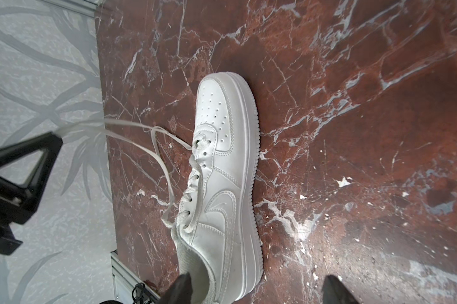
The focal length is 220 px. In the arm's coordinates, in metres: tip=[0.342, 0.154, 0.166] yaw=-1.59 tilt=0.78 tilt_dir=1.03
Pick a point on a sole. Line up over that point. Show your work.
Sole: pixel (252, 244)
Going straight down, the gripper lands at: (355, 201)
Gap right in the image ≈ -0.121 m
Gap up in the image ≈ -0.072 m
Image right, in the arm's axes = (cos(yaw), sin(yaw)) = (cos(-1.59), sin(-1.59)) = (-0.019, -1.000)
Image up, in the arm's axes = (-sin(yaw), cos(yaw)) = (1.000, -0.019)
Move = gap right × image right + gap up × image up = -0.121 × (-0.019, -1.000) + (-0.072) × (1.000, -0.019) = (-0.070, 0.122) m
Goal = tip + move = (0.342, 0.154) + (-0.070, 0.122) = (0.272, 0.276) m
Distance to move = √((-0.070)² + 0.122²) = 0.141 m
Lined up before moving (within 0.02 m)? 0.141 ≥ 0.02, so no
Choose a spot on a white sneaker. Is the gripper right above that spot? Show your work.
White sneaker: pixel (214, 230)
Going straight down, the gripper lands at: (355, 201)
Gap right in the image ≈ -0.123 m
Gap up in the image ≈ -0.036 m
Image right, in the arm's axes = (cos(yaw), sin(yaw)) = (cos(-1.59), sin(-1.59)) = (-0.019, -1.000)
Image up, in the arm's axes = (-sin(yaw), cos(yaw)) = (1.000, -0.019)
Move = gap right × image right + gap up × image up = -0.123 × (-0.019, -1.000) + (-0.036) × (1.000, -0.019) = (-0.034, 0.124) m
Goal = tip + move = (0.342, 0.154) + (-0.034, 0.124) = (0.308, 0.278) m
Distance to move = √((-0.034)² + 0.124²) = 0.129 m
Lined up (within 0.02 m)? 0.129 ≥ 0.02, so no
